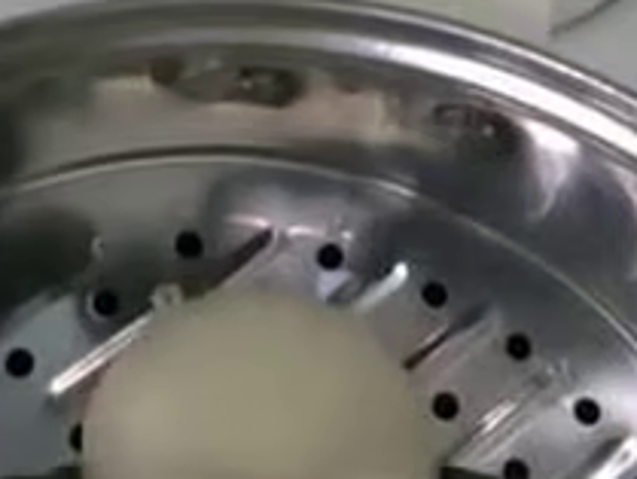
(1) Need the farther of the point at (163, 175) and the point at (501, 77) from the camera.
Solution: The point at (163, 175)
(2) What's the 3D distance the point at (425, 154) to the baozi at pixel (242, 434)?
Solution: 76 millimeters
(3) Estimate the distance between the camera and the baozi at pixel (242, 434).
Solution: 213 millimeters
(4) camera to the point at (208, 425) distance pls
Solution: 215 millimeters
(5) Give me the depth of the point at (59, 419).
Solution: 231 millimeters
(6) What's the camera depth reading for the point at (400, 74)?
Solution: 204 millimeters
